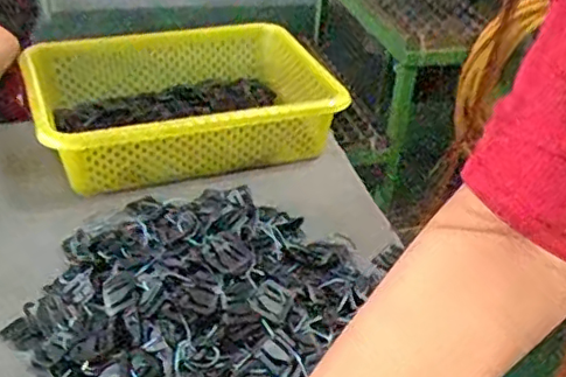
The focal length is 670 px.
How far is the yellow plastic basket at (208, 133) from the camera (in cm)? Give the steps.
Edges: (34, 132), (346, 88)
Real size ~ 40.0 cm
Apparent size = sqrt((346 - 34)**2 + (132 - 88)**2) = 315 px
Distance from the camera = focal length * real size / apparent size = 670 * 40.0 / 315 = 85.1 cm
